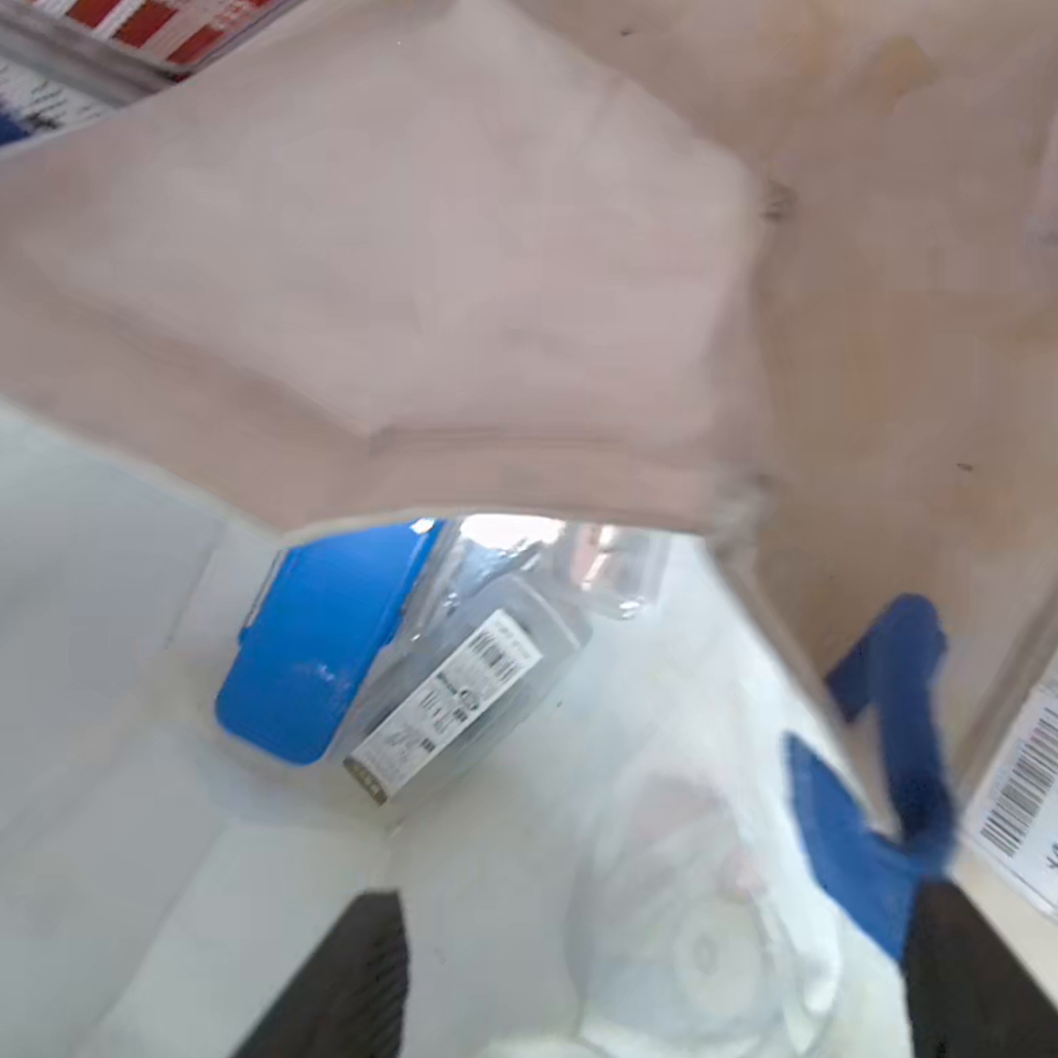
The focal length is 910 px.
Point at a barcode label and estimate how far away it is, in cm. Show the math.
Position in the image: (488, 663)
Opposite edges: (360, 781), (522, 631)
Span in pixels = √((522 − 360)² + (781 − 631)²) = 221 px
Real span ≈ 8.6 cm
Distance = focal length × real span ÷ span in pixels = 910 × 8.6 ÷ 221 = 35.4 cm
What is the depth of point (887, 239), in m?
0.324
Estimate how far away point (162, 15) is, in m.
0.692
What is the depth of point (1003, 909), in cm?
26.3
